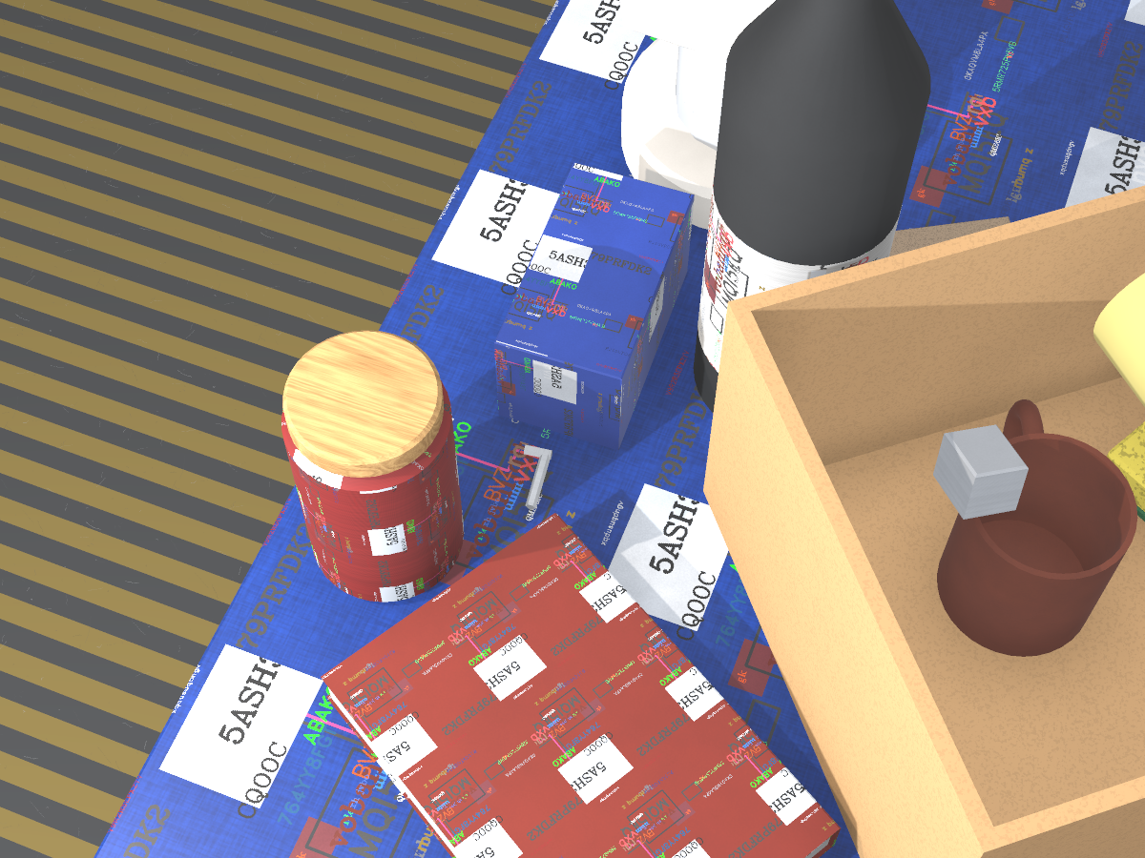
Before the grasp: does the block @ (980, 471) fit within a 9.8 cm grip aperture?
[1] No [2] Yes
[2]
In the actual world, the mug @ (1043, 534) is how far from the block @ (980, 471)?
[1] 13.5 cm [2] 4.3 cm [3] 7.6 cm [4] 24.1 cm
[1]
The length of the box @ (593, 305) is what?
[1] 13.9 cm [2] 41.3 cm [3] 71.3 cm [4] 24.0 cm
[1]
